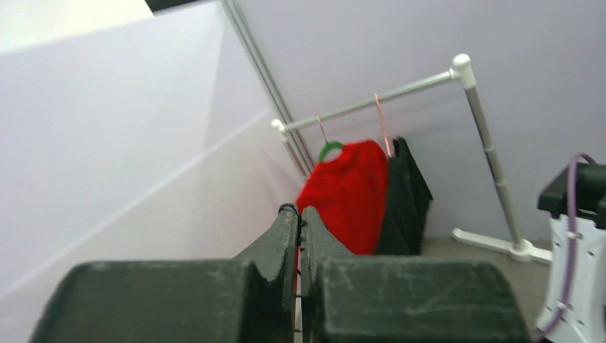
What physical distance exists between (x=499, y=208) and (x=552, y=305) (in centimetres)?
52.5

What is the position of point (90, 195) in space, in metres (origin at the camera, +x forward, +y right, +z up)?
(0.624, -0.433, -0.045)

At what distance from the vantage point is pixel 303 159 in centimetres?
111.7

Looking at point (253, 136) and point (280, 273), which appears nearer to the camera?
point (280, 273)

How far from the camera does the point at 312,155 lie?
3.673ft

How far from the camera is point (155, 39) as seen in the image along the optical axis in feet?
2.48

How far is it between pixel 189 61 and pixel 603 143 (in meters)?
1.01

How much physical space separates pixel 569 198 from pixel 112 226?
0.79m

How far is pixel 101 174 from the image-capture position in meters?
0.64

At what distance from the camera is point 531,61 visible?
66.2 centimetres

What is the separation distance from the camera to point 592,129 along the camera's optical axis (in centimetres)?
67.7

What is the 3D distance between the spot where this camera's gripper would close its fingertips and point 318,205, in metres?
0.64

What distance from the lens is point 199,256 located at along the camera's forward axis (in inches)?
31.03

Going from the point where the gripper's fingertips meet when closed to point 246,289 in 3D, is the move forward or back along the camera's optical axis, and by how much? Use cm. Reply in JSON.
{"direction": "back", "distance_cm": 11.3}

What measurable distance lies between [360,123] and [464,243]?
48.4 centimetres

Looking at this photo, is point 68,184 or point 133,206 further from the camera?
point 133,206

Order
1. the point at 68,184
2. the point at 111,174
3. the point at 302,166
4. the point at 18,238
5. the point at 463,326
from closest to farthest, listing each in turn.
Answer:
the point at 463,326 < the point at 18,238 < the point at 68,184 < the point at 111,174 < the point at 302,166

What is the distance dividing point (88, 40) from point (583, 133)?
110.1 cm

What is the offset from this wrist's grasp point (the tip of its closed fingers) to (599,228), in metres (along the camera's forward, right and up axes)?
(0.222, 0.362, -0.049)

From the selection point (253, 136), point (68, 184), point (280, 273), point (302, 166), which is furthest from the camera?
point (302, 166)

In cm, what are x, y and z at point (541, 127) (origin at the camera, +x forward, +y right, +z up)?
(72.2, 56.4, 10.9)

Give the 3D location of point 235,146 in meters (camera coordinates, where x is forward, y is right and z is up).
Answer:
(0.915, -0.199, 0.079)

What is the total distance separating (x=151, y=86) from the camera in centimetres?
74.1

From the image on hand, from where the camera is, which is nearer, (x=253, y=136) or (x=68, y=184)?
(x=68, y=184)

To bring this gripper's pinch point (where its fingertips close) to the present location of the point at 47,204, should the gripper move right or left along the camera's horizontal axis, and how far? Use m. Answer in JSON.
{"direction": "left", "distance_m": 0.475}

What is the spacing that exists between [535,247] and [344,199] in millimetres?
550

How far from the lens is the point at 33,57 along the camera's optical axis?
569 millimetres
